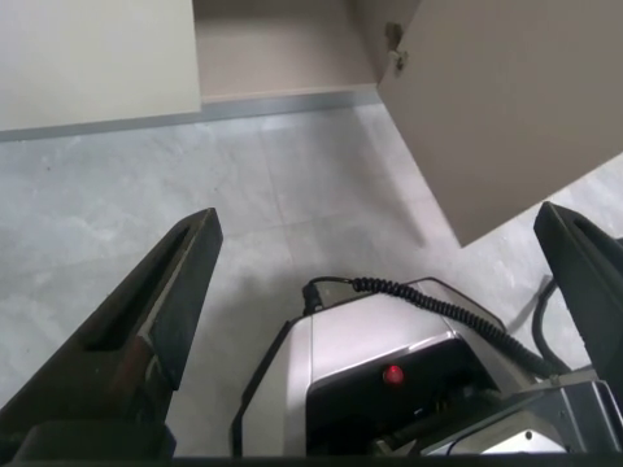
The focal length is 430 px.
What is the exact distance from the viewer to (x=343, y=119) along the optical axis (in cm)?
96.7

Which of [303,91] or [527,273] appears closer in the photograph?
[303,91]

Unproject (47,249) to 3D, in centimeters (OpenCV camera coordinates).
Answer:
(-44.7, 2.8, 76.5)

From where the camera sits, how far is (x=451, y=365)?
0.59 meters

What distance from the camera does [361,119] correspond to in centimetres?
97.7

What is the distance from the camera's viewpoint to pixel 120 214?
31.86 inches

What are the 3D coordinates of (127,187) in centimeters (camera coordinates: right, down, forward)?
(-33.9, -8.6, 82.9)

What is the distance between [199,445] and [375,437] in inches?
13.00

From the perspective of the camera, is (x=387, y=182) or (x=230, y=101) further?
(x=387, y=182)

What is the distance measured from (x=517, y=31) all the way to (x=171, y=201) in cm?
64.3

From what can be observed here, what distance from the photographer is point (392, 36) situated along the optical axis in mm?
769

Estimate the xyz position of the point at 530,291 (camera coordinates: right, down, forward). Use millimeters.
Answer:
(506, 133, 939)

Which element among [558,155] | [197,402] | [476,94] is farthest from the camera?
[197,402]

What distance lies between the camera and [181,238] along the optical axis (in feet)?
0.49

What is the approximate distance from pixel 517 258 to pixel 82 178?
3.038ft

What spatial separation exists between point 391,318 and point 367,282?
6.1cm

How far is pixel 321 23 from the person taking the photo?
0.87 meters

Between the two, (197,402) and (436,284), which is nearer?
(436,284)

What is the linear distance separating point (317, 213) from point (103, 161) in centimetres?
41.5

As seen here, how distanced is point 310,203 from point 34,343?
0.53m

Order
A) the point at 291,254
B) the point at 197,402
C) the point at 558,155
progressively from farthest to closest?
the point at 291,254 → the point at 197,402 → the point at 558,155

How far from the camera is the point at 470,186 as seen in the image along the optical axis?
700 millimetres

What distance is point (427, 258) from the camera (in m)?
0.91
